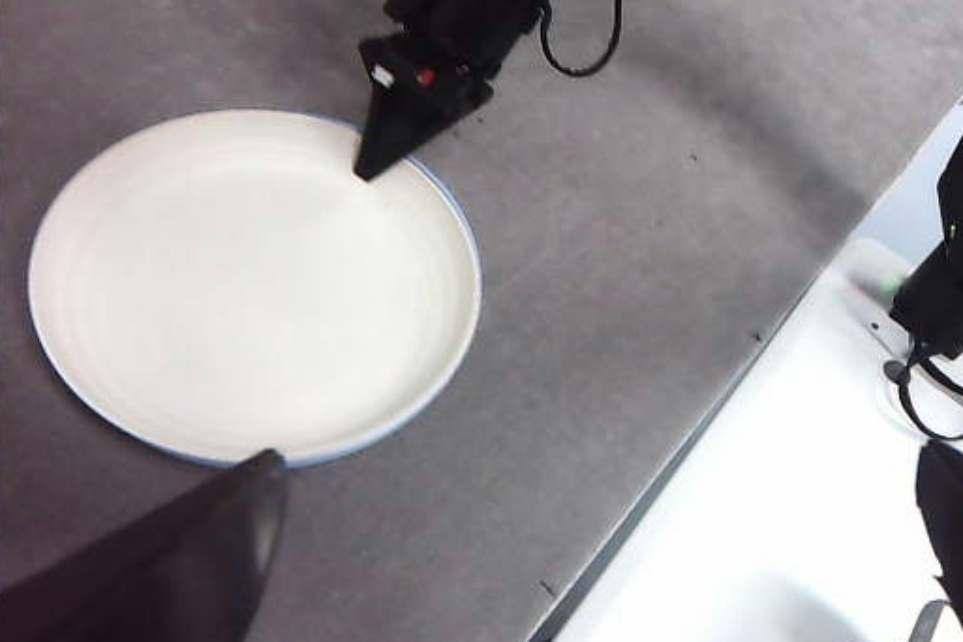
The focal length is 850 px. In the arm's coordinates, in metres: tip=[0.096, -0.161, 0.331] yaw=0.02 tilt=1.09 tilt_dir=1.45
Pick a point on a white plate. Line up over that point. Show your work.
White plate: pixel (239, 299)
Spot straight below the gripper: below the picture
Gap right in the picture ≈ -0.132 m
Gap up in the picture ≈ 0.235 m
Picture right, in the arm's axes = (cos(yaw), sin(yaw)) = (cos(0.02), sin(0.02)) = (1.000, 0.020)
Picture up, in the arm's axes = (-sin(yaw), cos(yaw)) = (-0.020, 1.000)
Move = gap right · picture right + gap up · picture up = -0.132 · (1.000, 0.020) + 0.235 · (-0.020, 1.000) = (-0.137, 0.232) m
Target = tip + move = (0.096, -0.161) + (-0.137, 0.232) = (-0.041, 0.071) m
Distance to move = √((-0.137)² + 0.232²) = 0.269 m
Lined up before the move (within 0.02 m)? 0.269 ≥ 0.02, so no
